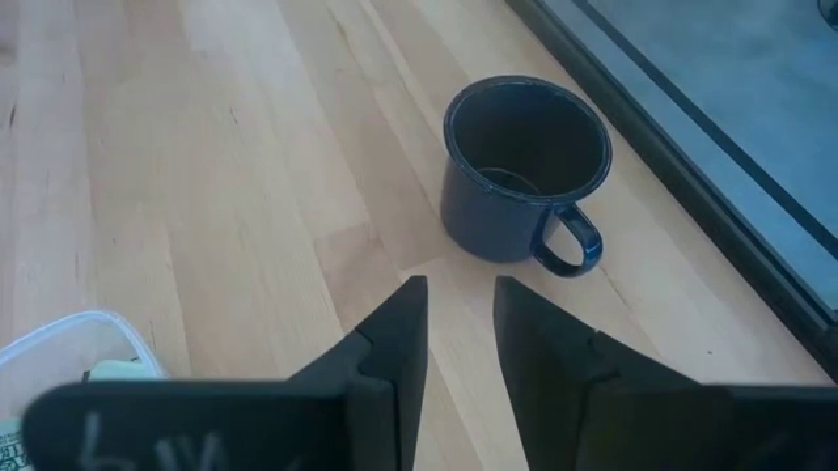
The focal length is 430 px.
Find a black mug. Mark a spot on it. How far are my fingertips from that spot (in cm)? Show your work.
Where the fingertips would meet: at (462, 308), depth: about 10.9 cm
Black mug: at (528, 144), depth: about 31.4 cm
Forward = object depth - fingertip depth = 31.4 - 10.9 = 20.5 cm
Right of the fingertips: about 6.9 cm
Down from the fingertips: about -8.6 cm
Distance = sqrt(forward^2 + right^2 + down^2) = sqrt(20.5^2 + 6.9^2 + (-8.6)^2) = 23.3 cm
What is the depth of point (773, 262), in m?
0.313
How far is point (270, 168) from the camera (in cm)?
33.7
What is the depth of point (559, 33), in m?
0.433
